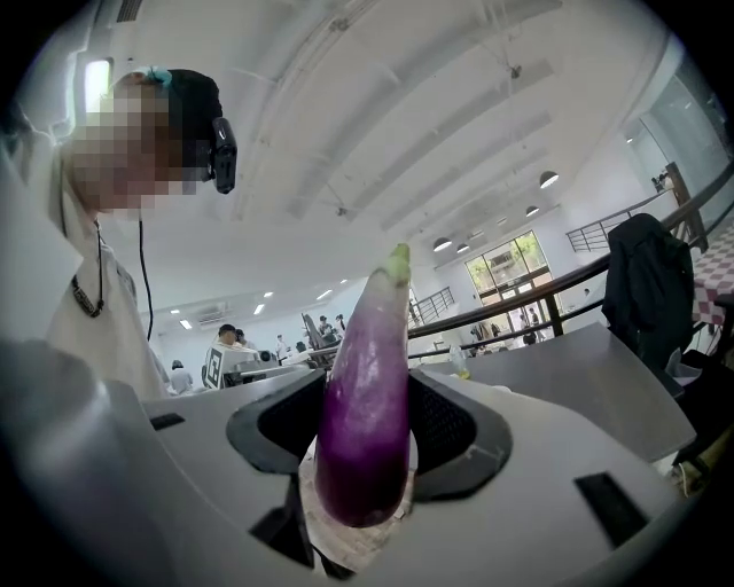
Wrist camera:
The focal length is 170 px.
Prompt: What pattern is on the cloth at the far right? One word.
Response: Checkered

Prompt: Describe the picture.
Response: A gripper holds a purple eggplant in a bright white room, with a person wearing head-mounted gear on the left and other people in the background.

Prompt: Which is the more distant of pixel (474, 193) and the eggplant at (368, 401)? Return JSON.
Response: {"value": "pixel (474, 193)"}

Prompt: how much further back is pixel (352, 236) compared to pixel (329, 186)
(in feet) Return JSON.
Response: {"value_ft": 4.6}

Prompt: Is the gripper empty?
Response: No, it is holding something between its jaws.

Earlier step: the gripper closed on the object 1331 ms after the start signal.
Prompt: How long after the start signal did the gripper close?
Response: It closed 1331 ms after the start signal.

